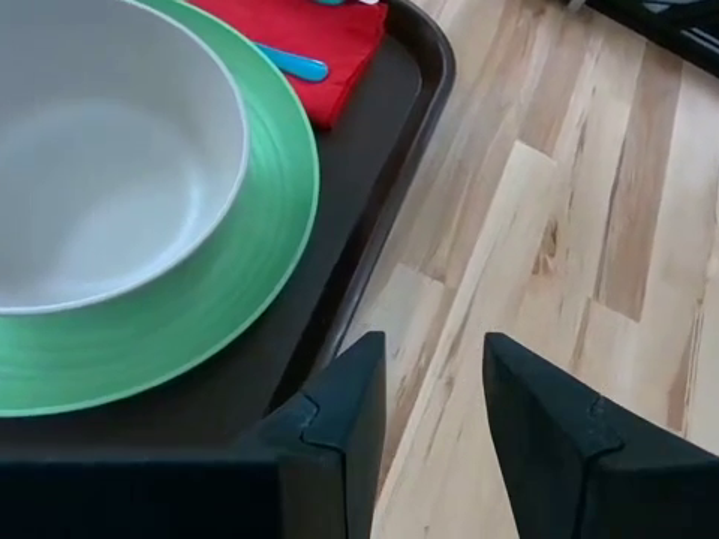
Could you estimate how far the pale bowl near (57,142) is from the camera? Reply in plain English.
Answer:
Its depth is about 0.281m.
Along the optical axis, what's the offset from the surface at (659,360) to the surface at (602,187)? Reply in plain English.
Answer:
Estimated 0.053m.
For this photo, is the surface at (83,128) or the surface at (713,202) closer to the camera? Reply in plain English.
Answer:
The surface at (83,128) is closest.
